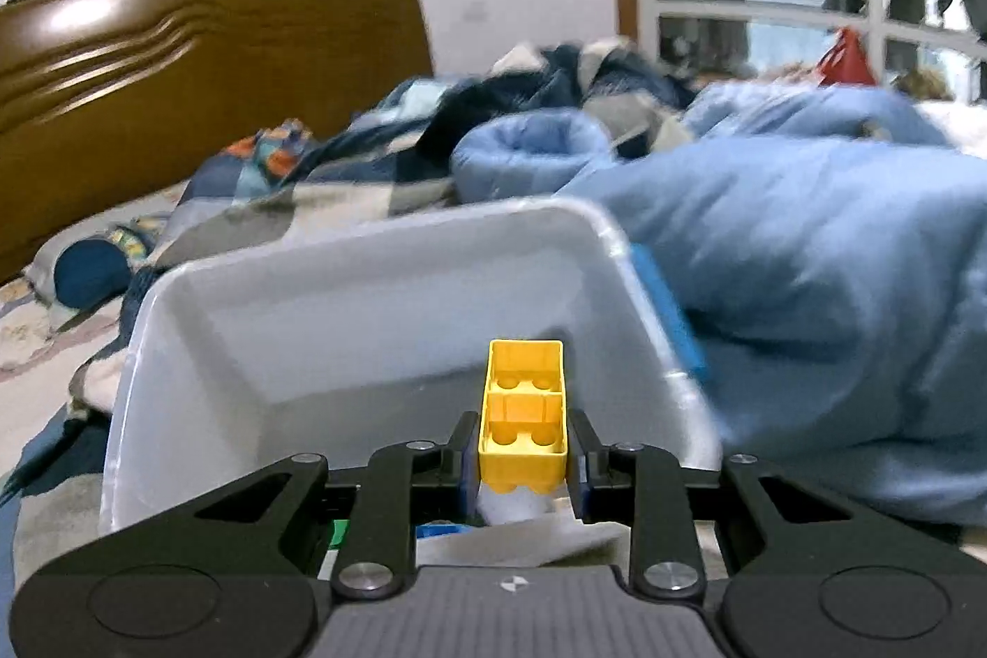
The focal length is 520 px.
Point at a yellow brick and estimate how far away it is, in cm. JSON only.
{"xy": [525, 416], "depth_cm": 13.2}
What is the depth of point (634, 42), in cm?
212.4
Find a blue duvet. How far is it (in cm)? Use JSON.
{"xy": [843, 308], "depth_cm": 22.5}
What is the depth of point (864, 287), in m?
0.220
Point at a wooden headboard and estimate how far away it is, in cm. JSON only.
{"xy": [180, 77], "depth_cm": 98.8}
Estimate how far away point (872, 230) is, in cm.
22.7
